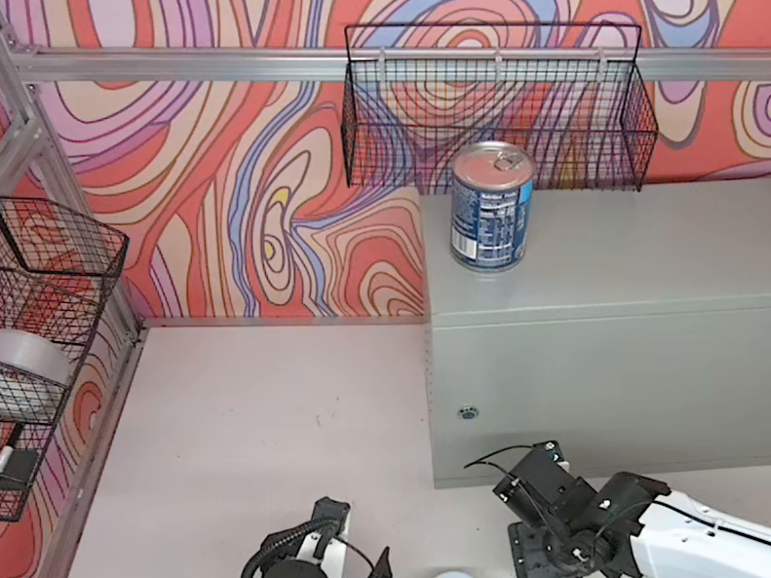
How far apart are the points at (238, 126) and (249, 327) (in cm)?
37.2
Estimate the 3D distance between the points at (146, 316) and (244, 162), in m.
0.373
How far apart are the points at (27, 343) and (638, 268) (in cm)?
67.2
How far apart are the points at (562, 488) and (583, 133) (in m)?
0.606
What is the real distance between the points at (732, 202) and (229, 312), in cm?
83.3
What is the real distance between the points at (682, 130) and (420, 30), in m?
0.405
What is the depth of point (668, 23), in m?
0.927
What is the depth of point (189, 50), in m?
0.925
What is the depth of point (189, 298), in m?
1.237
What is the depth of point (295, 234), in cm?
115.1
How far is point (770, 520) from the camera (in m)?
0.991
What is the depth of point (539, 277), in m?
0.817
